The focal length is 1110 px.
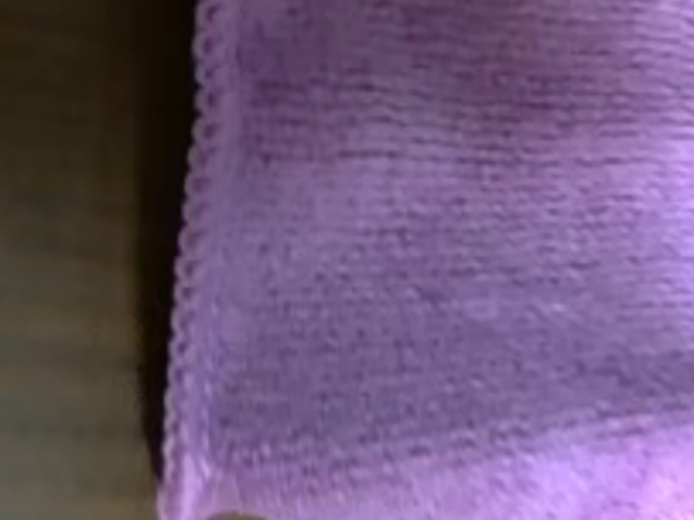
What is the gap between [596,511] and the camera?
0.532 feet

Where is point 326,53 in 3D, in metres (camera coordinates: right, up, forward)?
(-0.003, 0.023, 0.125)

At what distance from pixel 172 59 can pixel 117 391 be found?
0.040m

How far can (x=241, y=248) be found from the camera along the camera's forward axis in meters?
0.120

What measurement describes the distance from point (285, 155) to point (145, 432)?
40 mm

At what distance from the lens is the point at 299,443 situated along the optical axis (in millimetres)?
125

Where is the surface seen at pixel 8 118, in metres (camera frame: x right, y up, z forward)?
(-0.037, 0.015, 0.119)

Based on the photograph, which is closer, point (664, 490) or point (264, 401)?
point (264, 401)

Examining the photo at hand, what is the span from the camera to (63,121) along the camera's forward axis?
12.2 cm

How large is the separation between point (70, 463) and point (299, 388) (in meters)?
0.030

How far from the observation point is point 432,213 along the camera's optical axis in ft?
0.459

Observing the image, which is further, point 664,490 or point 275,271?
point 664,490

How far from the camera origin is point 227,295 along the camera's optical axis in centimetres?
11.9

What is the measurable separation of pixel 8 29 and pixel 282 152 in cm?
3.2

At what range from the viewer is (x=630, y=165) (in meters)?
0.157

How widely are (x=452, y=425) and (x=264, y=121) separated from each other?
1.76 inches

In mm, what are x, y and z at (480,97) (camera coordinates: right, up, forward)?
(16, 21, 142)

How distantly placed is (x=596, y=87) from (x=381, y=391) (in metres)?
0.052

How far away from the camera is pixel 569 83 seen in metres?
0.149

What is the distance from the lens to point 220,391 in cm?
11.9
